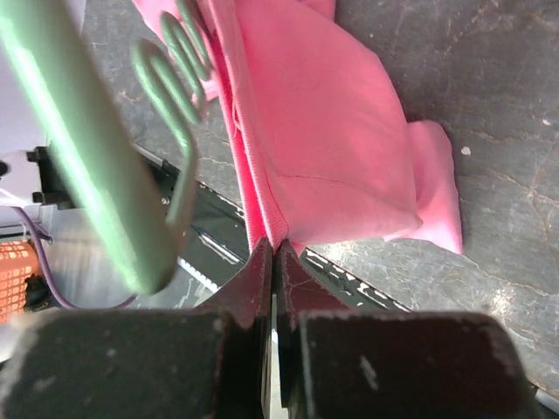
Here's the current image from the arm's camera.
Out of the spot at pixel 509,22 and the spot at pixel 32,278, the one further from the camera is the spot at pixel 32,278.
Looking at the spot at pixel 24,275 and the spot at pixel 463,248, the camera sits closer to the spot at pixel 463,248.
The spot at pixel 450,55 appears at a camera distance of 0.28 meters.
